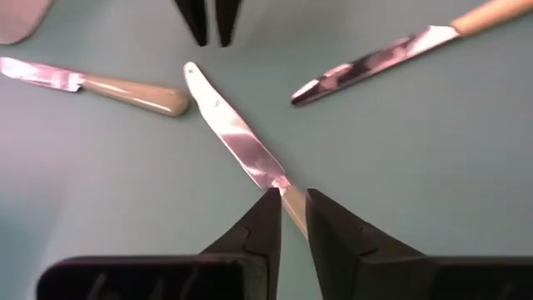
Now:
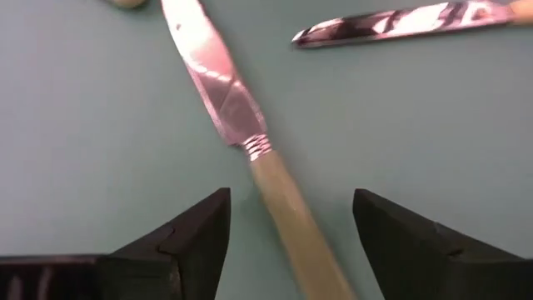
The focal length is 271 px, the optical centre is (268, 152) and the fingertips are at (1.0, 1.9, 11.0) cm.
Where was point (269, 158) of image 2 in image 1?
[292, 192]
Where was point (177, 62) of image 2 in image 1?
[213, 141]
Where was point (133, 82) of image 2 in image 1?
[187, 163]
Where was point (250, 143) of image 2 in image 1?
[275, 184]
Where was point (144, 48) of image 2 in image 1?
[190, 139]
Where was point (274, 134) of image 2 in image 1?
[292, 173]
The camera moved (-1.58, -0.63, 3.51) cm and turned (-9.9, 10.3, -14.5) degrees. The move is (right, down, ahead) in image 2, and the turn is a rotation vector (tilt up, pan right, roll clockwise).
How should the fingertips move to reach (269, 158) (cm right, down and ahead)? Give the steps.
In image 1: (292, 192)
Lens distortion: small
Without the rotation = (292, 192) rotated by (9.9, -10.3, 14.5) degrees = (239, 144)
Parallax in x = 239 - 269 = -30 px
Pixels from centre = 239 - 268 = -29 px
Depth = (focal length × move right - pixels from centre × move ahead) / parallax = (271 × (-1.58) - (-29) × 3.51) / (-30) = (-428.18 - (-101.79)) / (-30) = -326.39 / (-30) = 10.9 cm
Right of the camera = (x - centre x) × depth / focal length = (269 - 268) × 10.9 / 271 = 0.0 cm
Down from the camera = (y - centre y) × depth / focal length = (158 - 152) × 10.9 / 271 = 0.2 cm
Offset = (right, down, depth) - fingertips = (0.0, 0.2, 10.9) - (1.0, 1.9, 11.0) = (-1.0, -1.7, -0.1) cm
If I closed now, would that point be between the fingertips? maybe
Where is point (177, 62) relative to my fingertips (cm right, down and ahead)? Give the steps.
In image 1: (213, 141)
Lens distortion: small
Without the rotation = (213, 141) rotated by (9.9, -10.3, 14.5) degrees = (169, 71)
Parallax in y = 71 - 62 = 9 px, too small to triangulate
Estimated depth ≈ 12.1 cm
Right of the camera = (x - centre x) × depth / focal length = (177 - 268) × 12.1 / 271 = -4.1 cm
Down from the camera = (y - centre y) × depth / focal length = (62 - 152) × 12.1 / 271 = -4.0 cm
Offset = (right, down, depth) - fingertips = (-4.1, -4.0, 12.1) - (1.0, 1.9, 11.0) = (-5.1, -5.9, 1.1) cm
If I closed now, would that point be between the fingertips? no
